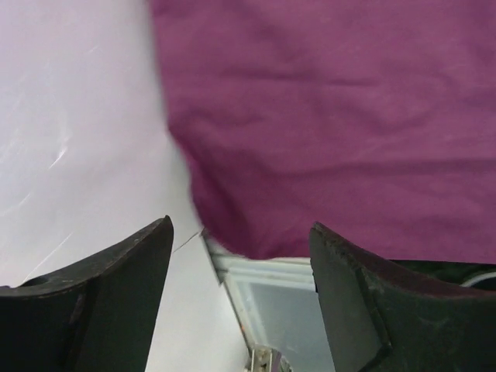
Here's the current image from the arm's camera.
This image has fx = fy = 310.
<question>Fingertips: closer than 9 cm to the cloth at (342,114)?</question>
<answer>No.</answer>
